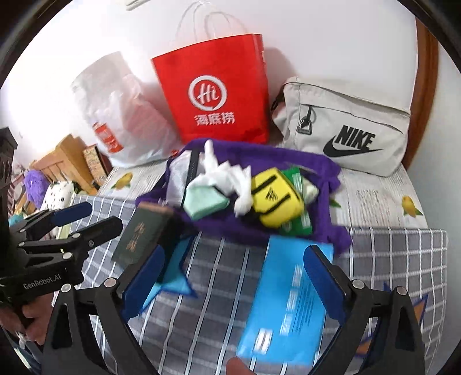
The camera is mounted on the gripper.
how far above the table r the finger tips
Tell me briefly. The tool tip's height over the table is 14.1 cm.
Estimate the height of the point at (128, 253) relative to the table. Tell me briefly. Measured up from the table, the point at (128, 253) is at 6.0 cm.
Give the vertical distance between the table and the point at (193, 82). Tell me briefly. Relative to the table, the height of the point at (193, 82) is 18.9 cm.
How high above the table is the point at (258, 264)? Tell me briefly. Relative to the table, the height of the point at (258, 264) is 0.0 cm.
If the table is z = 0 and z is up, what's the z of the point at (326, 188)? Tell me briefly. Measured up from the table, the point at (326, 188) is at 3.4 cm.
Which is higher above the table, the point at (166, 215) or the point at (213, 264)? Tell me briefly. The one that's higher is the point at (166, 215).
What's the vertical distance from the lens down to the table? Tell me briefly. The lens's height over the table is 26.3 cm.
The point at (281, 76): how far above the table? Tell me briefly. The point at (281, 76) is 15.5 cm above the table.
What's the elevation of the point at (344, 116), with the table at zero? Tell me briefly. The point at (344, 116) is 11.7 cm above the table.
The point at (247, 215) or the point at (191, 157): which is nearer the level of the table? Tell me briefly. Of the point at (247, 215) and the point at (191, 157), the point at (247, 215) is lower.
